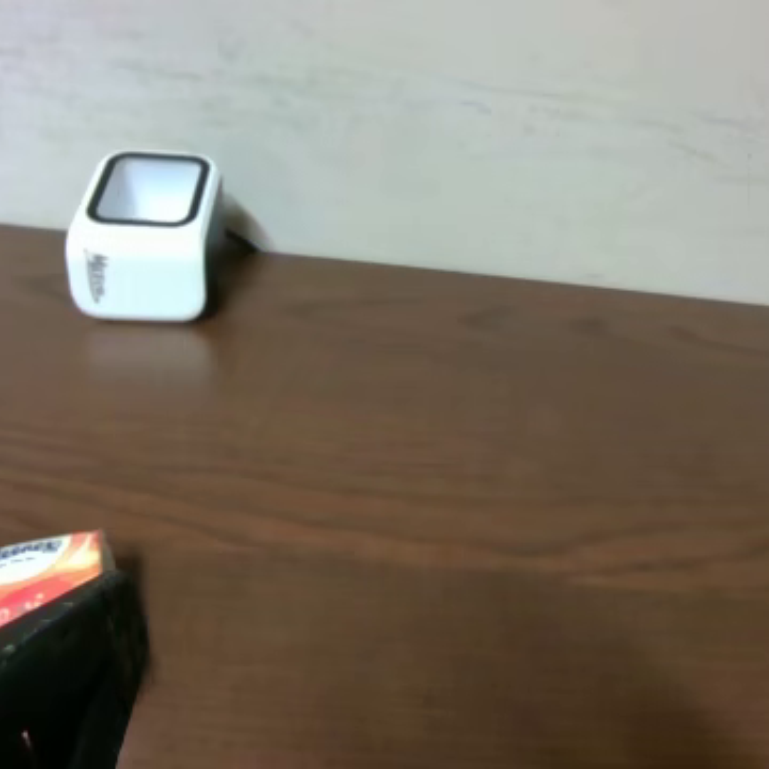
I'm aiming for the orange box at [13, 577]: left or right from here?
=> left
By how much should the gripper move forward to bring its tips level with the orange box at [13, 577]?
=> about 4.9 inches
